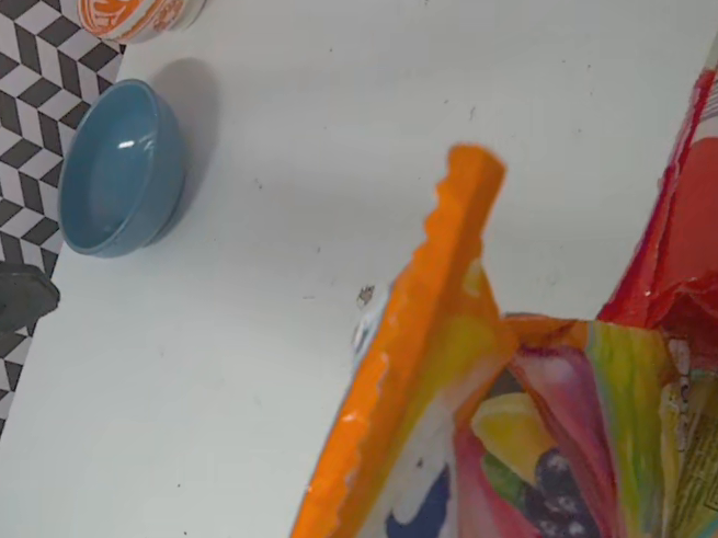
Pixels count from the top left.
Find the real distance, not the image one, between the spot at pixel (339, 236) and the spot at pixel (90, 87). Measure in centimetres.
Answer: Estimated: 32.4 centimetres.
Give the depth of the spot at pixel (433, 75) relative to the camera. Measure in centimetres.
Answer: 39.7 centimetres.
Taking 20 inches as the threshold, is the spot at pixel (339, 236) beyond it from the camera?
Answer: No
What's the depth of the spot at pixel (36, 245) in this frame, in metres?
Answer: I'd say 0.589 metres.
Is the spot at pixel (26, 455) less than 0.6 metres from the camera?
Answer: Yes
